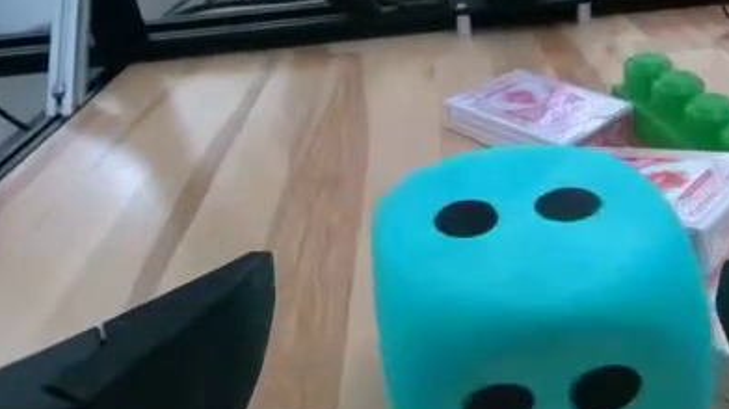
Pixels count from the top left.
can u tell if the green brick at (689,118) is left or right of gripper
Hmm, right.
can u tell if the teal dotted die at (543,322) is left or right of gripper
Hmm, right.
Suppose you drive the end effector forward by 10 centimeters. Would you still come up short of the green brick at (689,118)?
Yes.
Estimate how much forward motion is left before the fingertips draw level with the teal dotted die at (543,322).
About 1.4 centimeters.
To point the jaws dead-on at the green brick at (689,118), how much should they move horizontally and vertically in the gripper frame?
Go 11.1 centimeters to the right and 2.2 centimeters down.
